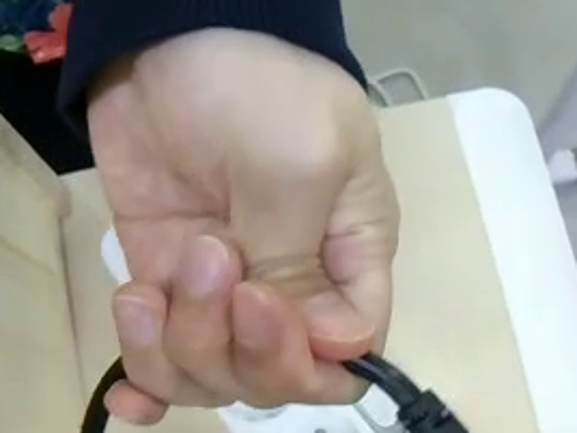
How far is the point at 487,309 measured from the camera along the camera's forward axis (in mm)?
359

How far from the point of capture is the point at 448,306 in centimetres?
36.0

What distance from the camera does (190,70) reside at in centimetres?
18.8

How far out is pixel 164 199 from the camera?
0.203m

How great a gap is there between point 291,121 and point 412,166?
20.8 centimetres

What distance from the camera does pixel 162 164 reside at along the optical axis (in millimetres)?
200

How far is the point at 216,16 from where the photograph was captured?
0.189m

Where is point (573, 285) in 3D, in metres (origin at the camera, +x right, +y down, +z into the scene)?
(0.139, 0.032, 0.360)

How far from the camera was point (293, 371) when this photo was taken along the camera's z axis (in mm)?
188

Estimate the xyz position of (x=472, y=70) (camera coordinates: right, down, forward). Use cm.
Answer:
(35.3, -28.8, 146.6)

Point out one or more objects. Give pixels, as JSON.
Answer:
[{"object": "thin black cable", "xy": [407, 414]}]

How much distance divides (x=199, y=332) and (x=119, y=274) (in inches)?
6.52

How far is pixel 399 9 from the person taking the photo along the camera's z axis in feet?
4.952

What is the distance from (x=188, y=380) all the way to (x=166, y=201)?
0.154 feet

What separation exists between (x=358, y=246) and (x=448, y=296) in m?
0.177
